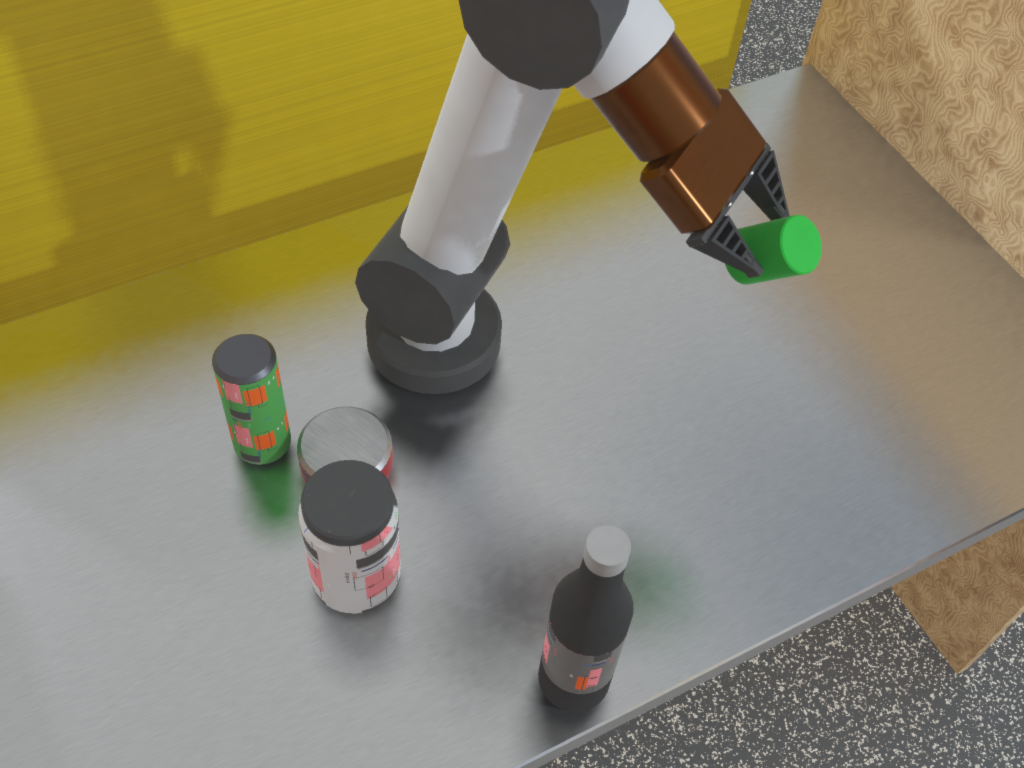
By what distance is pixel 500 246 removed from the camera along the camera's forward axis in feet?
3.469

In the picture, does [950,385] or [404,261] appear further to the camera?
[950,385]

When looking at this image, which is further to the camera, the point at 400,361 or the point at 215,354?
the point at 400,361

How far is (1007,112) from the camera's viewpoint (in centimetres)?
118.7

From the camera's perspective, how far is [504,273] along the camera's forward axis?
1.210 m

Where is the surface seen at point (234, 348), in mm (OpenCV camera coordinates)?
(-233, -30, 967)

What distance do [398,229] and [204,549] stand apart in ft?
1.075

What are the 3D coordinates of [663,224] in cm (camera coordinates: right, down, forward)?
(16.6, -17.5, 126.4)

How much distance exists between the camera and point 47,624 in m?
0.956

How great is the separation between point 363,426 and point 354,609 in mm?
171

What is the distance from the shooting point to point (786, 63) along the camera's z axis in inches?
94.19

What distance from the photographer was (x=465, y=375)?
1100 millimetres

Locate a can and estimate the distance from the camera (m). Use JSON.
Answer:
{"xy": [344, 440], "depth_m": 1.037}

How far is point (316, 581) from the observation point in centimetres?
95.0

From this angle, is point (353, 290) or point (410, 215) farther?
point (353, 290)

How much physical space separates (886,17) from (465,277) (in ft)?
2.053

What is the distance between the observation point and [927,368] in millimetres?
1167

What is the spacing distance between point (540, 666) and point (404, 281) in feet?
1.133
